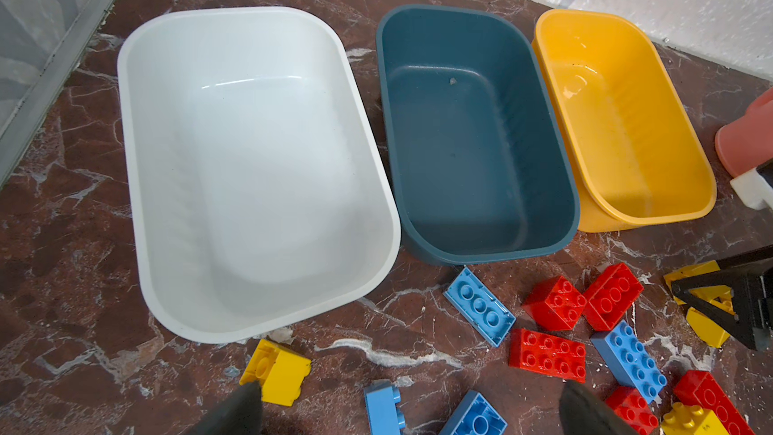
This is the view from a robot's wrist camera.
How must the yellow tub at (645, 180) translate in the camera frame (left/right, up/down, forward/back) to arrive where the white tub at (267, 223) is? (in centimeters) A rough figure will do.

Left by 41 cm, down by 5 cm and back by 10 cm

Spatially speaking, is the gripper on the right-hand side of the yellow lego at (279, 368)?

Yep

would the yellow lego at (279, 368) travel farther from the camera or closer to it on its way to the yellow tub at (645, 180)?

Farther

